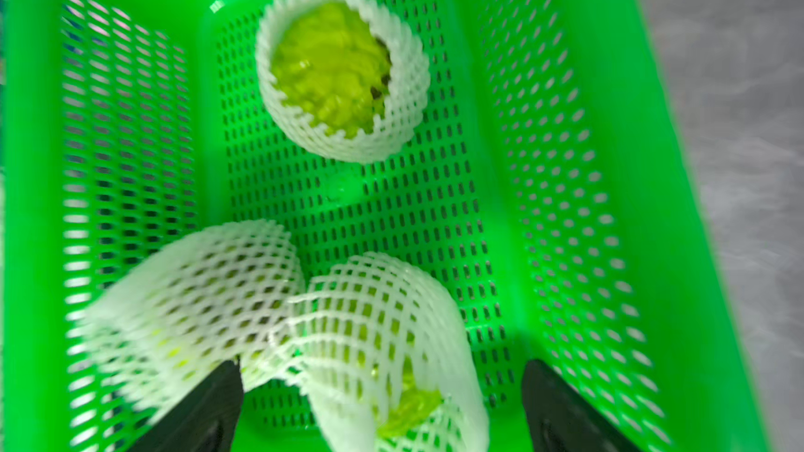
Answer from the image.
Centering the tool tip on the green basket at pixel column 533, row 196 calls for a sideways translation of 0.081 m right.
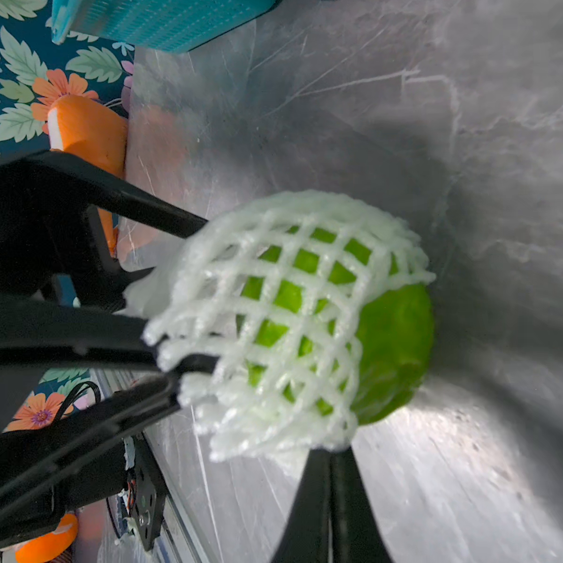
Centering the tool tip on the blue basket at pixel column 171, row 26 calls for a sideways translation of 0.128 m left.
